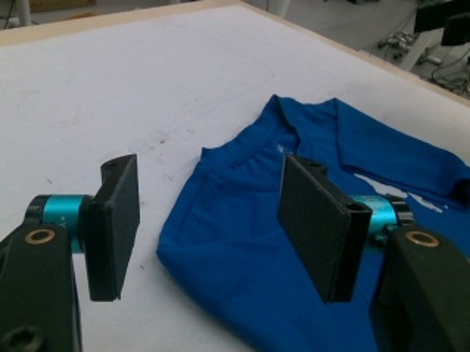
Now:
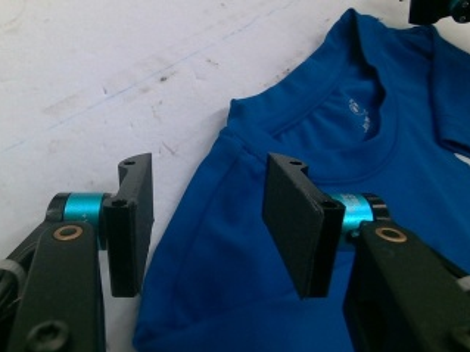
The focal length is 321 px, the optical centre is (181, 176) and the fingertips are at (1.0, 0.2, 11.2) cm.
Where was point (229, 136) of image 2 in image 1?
[201, 165]
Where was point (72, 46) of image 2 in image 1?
[109, 128]
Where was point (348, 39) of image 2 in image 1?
[276, 112]
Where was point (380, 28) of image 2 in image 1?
[296, 104]
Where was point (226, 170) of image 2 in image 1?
[200, 183]
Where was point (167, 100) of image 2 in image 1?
[165, 153]
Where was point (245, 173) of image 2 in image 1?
[212, 184]
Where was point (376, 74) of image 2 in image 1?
[295, 130]
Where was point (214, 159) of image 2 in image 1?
[193, 178]
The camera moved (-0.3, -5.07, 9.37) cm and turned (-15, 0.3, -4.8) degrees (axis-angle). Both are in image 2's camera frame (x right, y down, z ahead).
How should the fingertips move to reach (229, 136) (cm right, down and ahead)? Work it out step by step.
Match in image 1: (201, 165)
Lens distortion: small
Without the rotation = (201, 165) rotated by (15, -0.3, 4.8) degrees = (205, 80)
Shift in y = 80 − 136 = -56 px
Pixels from centre = 80 − 176 = -96 px
Depth = (focal length × move down − pixels from centre × move ahead) ÷ shift = (321 × (-5.07) − (-96) × 9.37) ÷ (-56) = (-1627.47 − (-899.52)) ÷ (-56) = -727.95 ÷ (-56) = 13.0 cm
Right of the camera = (x − centre x) × depth ÷ focal length = (229 − 181) × 13.0 ÷ 321 = 1.9 cm
Down from the camera = (y − centre y) × depth ÷ focal length = (136 − 176) × 13.0 ÷ 321 = -1.6 cm
Offset = (right, down, depth) − fingertips = (1.9, -1.6, 13.0) − (1.0, 0.2, 11.2) = (0.9, -1.8, 1.8) cm
Is that point where the fingertips would close? no
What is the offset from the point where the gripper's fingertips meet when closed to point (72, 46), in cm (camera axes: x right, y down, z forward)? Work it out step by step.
Match in image 1: (109, 128)
Lens distortion: small
Without the rotation = (109, 128) rotated by (15, -0.3, 4.8) degrees = (110, 30)
Shift in x = 110 − 72 = 38 px
Pixels from centre = 110 − 181 = -71 px
Depth = (focal length × move right − pixels from centre × move ahead) ÷ shift = (321 × (-0.3) − (-71) × 9.37) ÷ 38 = (-96.3 − (-665.27)) ÷ 38 = 568.97 ÷ 38 = 15.0 cm
Right of the camera = (x − centre x) × depth ÷ focal length = (72 − 181) × 15.0 ÷ 321 = -5.1 cm
Down from the camera = (y − centre y) × depth ÷ focal length = (46 − 176) × 15.0 ÷ 321 = -6.1 cm
Offset = (right, down, depth) − fingertips = (-5.1, -6.1, 15.0) − (1.0, 0.2, 11.2) = (-6.1, -6.3, 3.8) cm
Is that point where the fingertips would close? no
